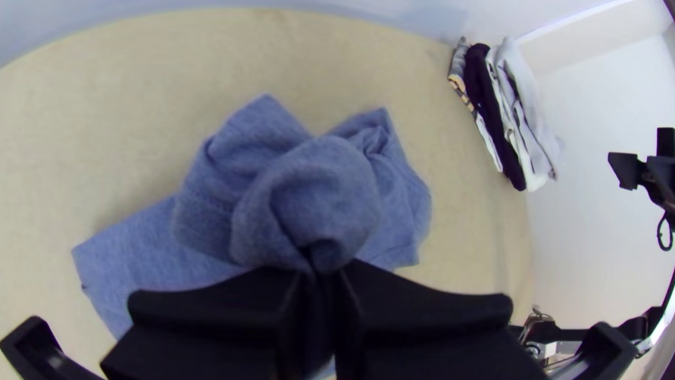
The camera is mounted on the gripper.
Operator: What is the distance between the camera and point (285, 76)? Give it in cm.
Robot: Its depth is about 25.7 cm.
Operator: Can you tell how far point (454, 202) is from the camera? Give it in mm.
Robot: Looks like 380 mm.
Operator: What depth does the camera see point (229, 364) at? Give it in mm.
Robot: Roughly 33 mm.
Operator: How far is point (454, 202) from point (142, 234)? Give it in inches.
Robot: About 15.8 in apart.
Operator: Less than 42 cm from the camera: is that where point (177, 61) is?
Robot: Yes
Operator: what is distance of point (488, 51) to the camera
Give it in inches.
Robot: I'd say 16.7 in.
